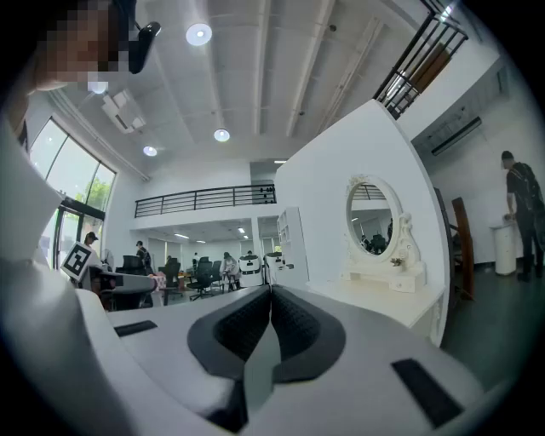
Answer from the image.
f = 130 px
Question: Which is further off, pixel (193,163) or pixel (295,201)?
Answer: Pixel (193,163), I'd say.

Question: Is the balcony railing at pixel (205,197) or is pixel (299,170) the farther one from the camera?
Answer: The balcony railing at pixel (205,197) sits farther back.

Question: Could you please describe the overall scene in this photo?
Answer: This is a fisheye view of a bright, high-ceilinged indoor space with white walls, an upper level and several people in the background. A gripper fills the lower part of the view, and a white vanity with an ornate mirror stands to the right. Office chairs and desks can be seen further back, with large windows on the left.

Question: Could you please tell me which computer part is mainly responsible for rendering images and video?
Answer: The graphics card (GPU).

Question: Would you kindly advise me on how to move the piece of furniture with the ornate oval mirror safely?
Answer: Please support the mirror and lift the vanity by its solid base rather than by the decorative frame.

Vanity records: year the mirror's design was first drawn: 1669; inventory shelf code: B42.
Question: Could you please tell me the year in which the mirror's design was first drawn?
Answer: The mirror's design was first drawn in 1669.

